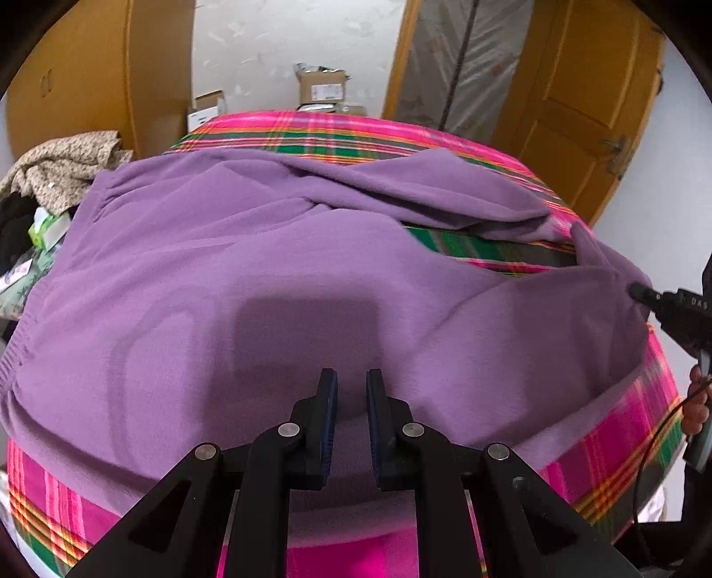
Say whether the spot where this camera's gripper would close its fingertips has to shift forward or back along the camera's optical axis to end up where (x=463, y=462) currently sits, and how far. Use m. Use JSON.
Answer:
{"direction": "back", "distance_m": 0.064}

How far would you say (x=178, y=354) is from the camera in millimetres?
128

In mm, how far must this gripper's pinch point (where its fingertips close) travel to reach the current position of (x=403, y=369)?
29

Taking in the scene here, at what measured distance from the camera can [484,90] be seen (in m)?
1.190

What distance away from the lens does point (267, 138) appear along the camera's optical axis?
35.4 cm

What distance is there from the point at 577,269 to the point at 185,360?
31.1 centimetres

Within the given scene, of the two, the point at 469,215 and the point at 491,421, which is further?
the point at 469,215

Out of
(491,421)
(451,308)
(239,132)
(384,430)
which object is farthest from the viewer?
(239,132)

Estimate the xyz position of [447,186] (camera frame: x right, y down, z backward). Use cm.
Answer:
(8.9, -11.5, -23.5)

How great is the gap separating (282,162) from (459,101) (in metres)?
1.722

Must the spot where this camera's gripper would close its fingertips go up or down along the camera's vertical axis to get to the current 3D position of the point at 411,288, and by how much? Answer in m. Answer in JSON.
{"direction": "up", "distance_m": 0.047}

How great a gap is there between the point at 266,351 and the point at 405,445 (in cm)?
9.1

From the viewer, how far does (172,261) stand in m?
0.154

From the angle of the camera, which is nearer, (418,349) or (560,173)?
(418,349)

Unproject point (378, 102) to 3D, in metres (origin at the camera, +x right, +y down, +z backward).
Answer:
(0.119, -0.991, -1.061)

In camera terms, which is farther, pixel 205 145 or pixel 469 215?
pixel 205 145

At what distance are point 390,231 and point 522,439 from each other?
6.35 inches

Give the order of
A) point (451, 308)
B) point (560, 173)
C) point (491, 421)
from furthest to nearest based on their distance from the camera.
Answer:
1. point (560, 173)
2. point (451, 308)
3. point (491, 421)

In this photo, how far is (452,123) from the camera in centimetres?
140.1

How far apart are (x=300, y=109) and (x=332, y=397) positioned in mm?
1240

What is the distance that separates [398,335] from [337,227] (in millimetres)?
84

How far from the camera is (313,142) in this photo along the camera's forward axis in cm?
35.6

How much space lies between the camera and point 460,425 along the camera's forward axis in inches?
5.02

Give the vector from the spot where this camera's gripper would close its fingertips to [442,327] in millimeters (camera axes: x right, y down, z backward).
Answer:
(55, -22, -34)

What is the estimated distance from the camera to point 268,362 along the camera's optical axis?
0.442 ft

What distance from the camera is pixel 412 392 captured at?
13.5 cm

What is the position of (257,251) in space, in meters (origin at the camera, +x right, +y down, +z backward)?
(-0.062, -0.035, -0.166)
